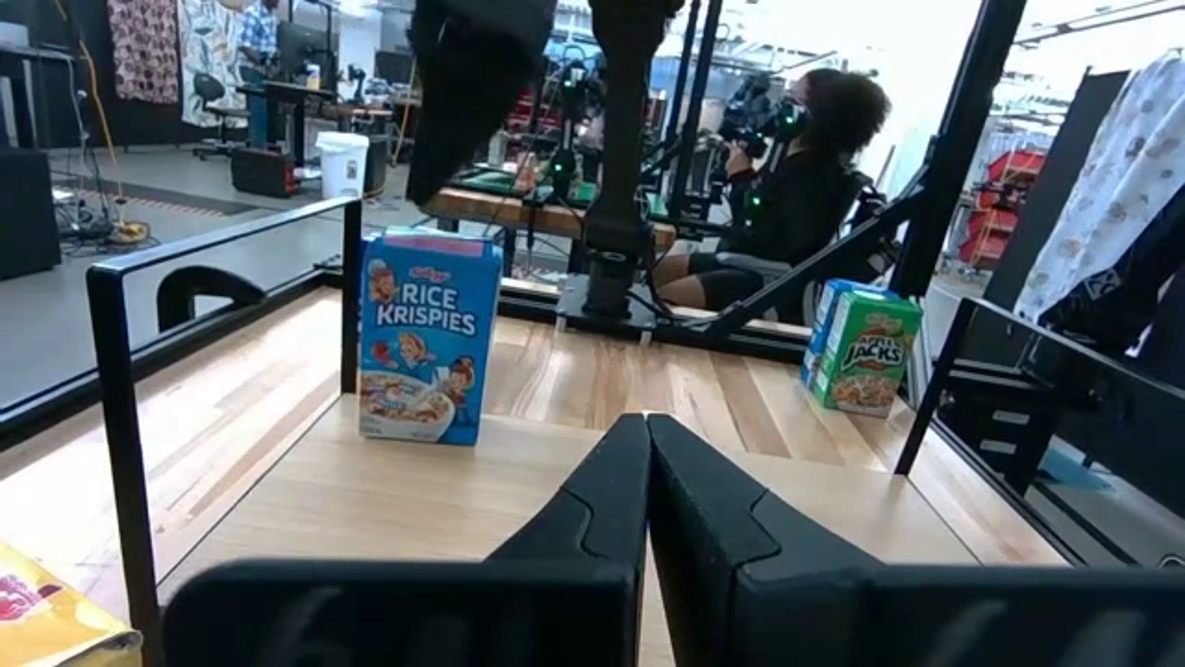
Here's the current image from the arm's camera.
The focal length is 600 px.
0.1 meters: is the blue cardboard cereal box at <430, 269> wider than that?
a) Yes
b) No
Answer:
b
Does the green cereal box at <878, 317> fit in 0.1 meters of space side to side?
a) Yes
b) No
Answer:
a
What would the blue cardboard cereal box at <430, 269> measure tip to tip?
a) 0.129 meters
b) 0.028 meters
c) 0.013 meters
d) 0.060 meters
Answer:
a
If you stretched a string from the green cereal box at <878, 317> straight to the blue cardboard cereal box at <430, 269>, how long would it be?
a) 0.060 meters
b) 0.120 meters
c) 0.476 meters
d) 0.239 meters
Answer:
c
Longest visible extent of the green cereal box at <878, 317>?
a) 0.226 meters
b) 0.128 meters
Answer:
b
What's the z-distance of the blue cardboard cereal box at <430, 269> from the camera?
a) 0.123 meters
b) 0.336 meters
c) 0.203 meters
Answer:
b
